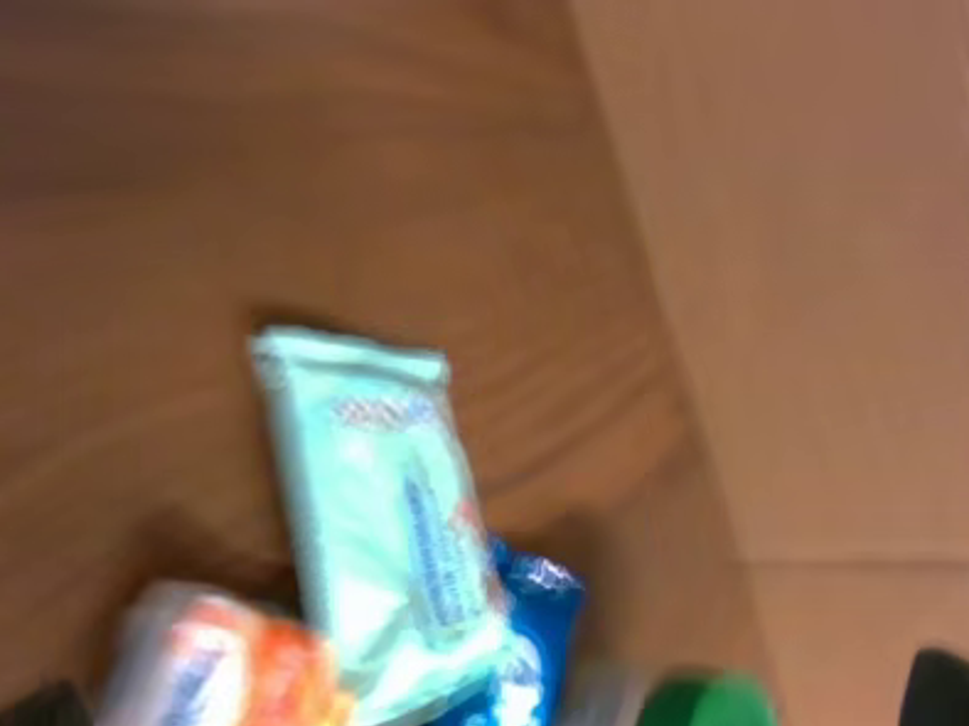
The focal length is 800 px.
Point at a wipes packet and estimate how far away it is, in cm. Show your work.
Position in the image: (402, 594)
Opposite edges: (341, 337), (430, 716)
Span in pixels = √((430 - 341)² + (716 - 337)²) = 389 px
True span ≈ 14.2 cm
Depth = focal length × true span / span in pixels = 800 × 14.2 / 389 = 29.2 cm
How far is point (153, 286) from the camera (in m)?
0.256
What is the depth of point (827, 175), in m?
0.357
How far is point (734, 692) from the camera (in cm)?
29.7
